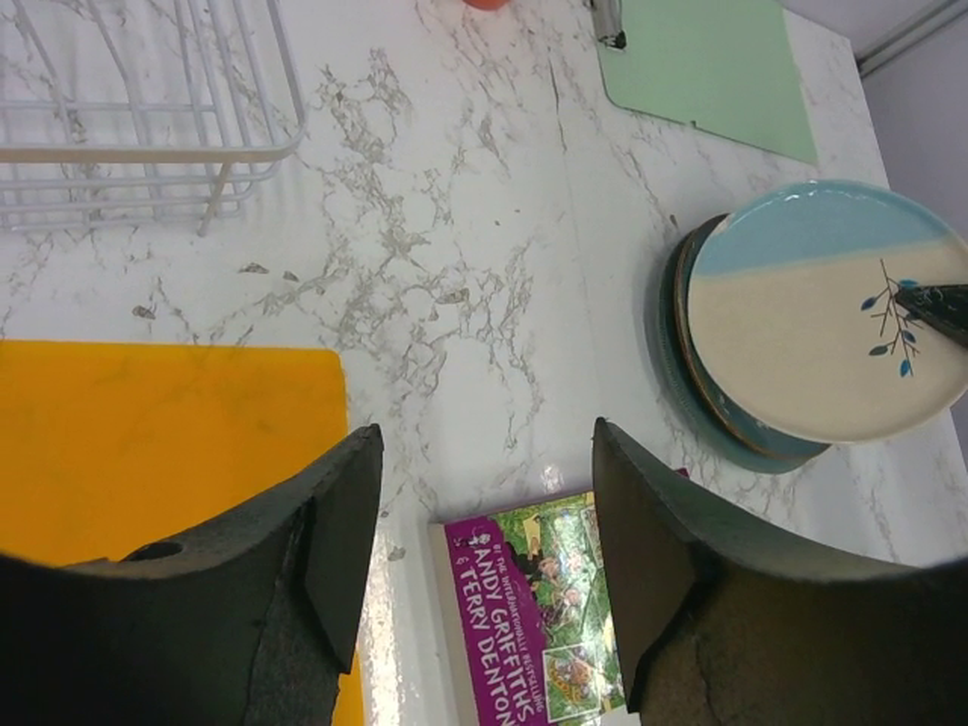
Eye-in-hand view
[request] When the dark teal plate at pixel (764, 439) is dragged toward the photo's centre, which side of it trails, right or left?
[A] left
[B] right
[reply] B
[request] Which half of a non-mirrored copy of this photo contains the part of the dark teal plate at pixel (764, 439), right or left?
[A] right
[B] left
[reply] A
